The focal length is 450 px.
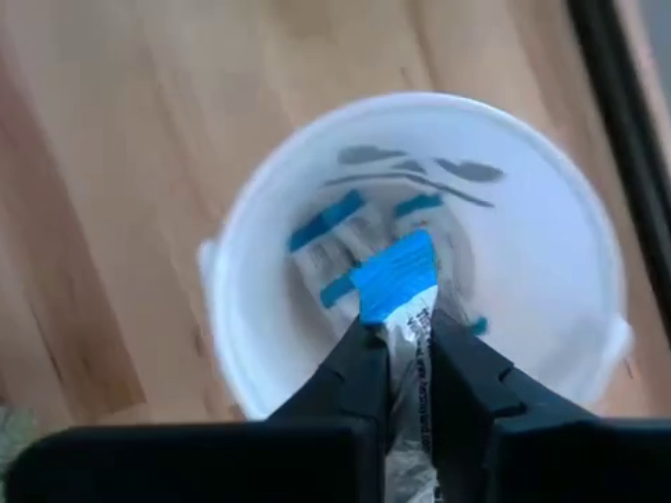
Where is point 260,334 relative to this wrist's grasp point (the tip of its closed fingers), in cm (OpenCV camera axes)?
(-4.8, 1.4, 7.4)

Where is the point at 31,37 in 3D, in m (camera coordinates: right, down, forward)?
(-0.174, -0.123, 0.271)

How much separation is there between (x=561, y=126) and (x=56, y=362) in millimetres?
335

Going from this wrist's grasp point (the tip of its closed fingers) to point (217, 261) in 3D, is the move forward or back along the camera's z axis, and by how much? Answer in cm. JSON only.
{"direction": "forward", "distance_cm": 5.2}

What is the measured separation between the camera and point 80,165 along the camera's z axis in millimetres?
273

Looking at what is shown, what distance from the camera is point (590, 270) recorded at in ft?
0.546

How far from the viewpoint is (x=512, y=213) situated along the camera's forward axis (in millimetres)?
204

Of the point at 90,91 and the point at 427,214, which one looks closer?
the point at 427,214

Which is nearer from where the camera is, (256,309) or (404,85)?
(256,309)

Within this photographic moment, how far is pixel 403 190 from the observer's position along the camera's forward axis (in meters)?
0.242

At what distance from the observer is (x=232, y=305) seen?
0.166m

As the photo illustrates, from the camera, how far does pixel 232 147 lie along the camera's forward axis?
273mm

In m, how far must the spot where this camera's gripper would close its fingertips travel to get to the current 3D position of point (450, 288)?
0.142

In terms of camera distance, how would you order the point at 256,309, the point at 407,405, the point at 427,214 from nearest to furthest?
1. the point at 407,405
2. the point at 256,309
3. the point at 427,214

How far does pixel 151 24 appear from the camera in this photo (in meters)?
0.270

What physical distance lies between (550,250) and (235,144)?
184 mm

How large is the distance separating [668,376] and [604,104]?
7.05 inches

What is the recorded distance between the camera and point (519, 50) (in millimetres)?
270

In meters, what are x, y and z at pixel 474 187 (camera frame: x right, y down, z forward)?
(0.068, -0.031, 0.218)

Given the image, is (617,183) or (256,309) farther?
(617,183)

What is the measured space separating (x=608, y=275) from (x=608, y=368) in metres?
0.034

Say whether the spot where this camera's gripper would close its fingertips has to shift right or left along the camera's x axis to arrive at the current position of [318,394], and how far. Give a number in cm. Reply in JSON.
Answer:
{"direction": "left", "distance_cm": 2.1}

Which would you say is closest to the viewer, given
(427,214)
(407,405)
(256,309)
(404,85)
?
(407,405)

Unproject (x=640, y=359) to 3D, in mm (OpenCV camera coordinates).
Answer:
(196, 70, 275)

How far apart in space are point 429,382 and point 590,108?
0.259 metres

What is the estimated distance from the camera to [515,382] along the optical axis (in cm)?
6.8

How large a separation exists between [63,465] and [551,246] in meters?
0.186
